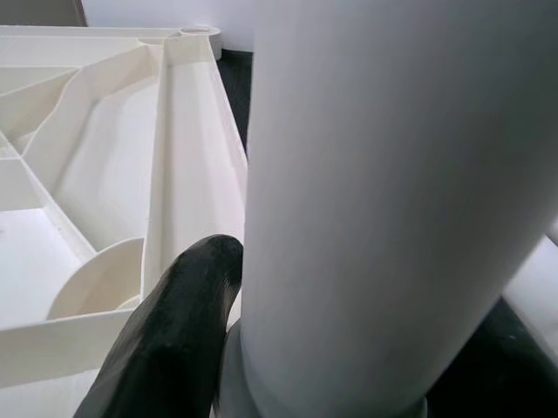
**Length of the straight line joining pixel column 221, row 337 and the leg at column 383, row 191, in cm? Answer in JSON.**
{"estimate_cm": 4.1}

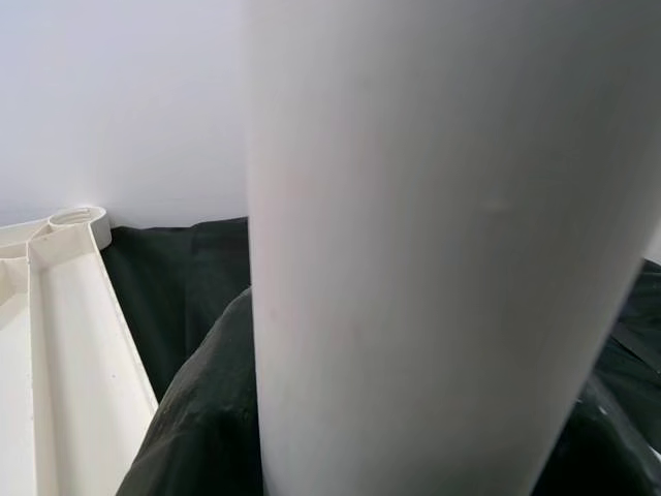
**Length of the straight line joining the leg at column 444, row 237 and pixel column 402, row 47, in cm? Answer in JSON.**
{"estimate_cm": 2.0}

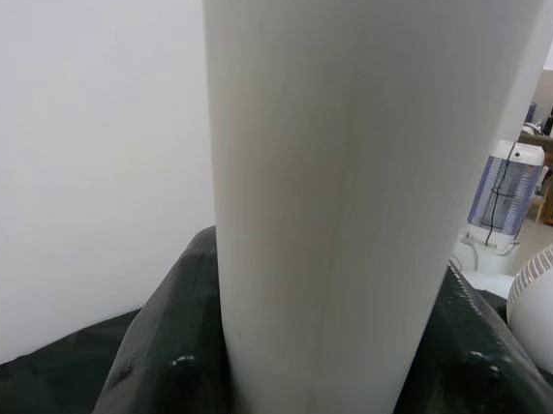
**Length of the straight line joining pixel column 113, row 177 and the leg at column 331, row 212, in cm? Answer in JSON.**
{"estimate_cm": 47.9}

